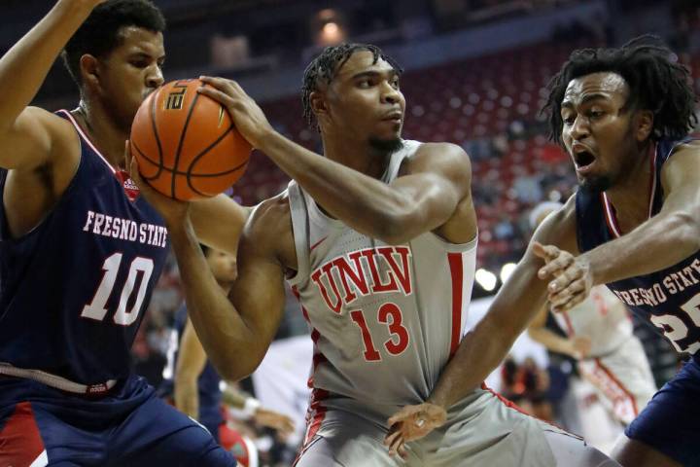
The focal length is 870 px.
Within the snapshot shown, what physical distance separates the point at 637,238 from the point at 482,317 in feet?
2.21

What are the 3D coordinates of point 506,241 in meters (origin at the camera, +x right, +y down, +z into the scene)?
(2.32, 0.12, 12.87)

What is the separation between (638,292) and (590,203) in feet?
1.24

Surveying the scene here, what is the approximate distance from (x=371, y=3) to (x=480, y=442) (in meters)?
19.6

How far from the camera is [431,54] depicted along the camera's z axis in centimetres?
2033

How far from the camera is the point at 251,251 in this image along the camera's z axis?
311 centimetres

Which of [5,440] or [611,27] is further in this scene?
[611,27]

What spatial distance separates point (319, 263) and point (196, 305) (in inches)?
17.6

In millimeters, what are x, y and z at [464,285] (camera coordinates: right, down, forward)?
(411, 187, 3113)

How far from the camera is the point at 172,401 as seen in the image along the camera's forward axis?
6.02m

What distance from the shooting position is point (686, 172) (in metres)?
2.96

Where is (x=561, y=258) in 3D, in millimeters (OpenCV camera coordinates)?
(600, 70, 2459)

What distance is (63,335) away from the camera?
3004 millimetres

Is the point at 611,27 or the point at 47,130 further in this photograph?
the point at 611,27

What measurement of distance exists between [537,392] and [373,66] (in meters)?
6.38

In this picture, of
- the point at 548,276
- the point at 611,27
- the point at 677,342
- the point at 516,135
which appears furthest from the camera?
the point at 611,27

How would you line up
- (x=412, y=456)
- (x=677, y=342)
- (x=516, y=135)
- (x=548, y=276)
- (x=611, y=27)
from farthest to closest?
(x=611, y=27), (x=516, y=135), (x=677, y=342), (x=412, y=456), (x=548, y=276)

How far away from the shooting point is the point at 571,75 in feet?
11.3

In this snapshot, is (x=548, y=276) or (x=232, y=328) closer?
(x=548, y=276)

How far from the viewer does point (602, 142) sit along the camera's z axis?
316 cm

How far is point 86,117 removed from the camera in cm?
327

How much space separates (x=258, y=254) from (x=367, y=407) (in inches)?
25.9

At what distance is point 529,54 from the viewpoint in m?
19.5
